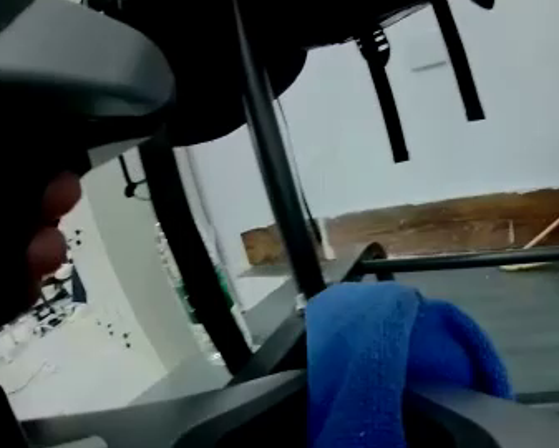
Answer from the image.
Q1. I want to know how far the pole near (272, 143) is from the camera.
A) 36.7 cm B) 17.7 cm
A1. B)

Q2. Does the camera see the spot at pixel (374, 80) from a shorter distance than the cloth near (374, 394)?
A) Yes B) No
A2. B)

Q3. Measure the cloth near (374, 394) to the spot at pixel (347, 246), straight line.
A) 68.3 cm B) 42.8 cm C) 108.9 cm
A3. A)

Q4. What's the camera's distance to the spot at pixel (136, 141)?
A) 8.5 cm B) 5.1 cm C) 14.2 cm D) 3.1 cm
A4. A)

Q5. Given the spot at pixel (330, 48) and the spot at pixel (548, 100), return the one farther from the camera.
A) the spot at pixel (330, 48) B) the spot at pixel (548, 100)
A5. A)

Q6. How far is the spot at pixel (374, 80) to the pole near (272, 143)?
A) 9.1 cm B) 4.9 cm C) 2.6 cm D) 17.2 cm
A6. D)

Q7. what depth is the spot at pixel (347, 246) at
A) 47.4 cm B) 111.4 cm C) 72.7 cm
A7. C)

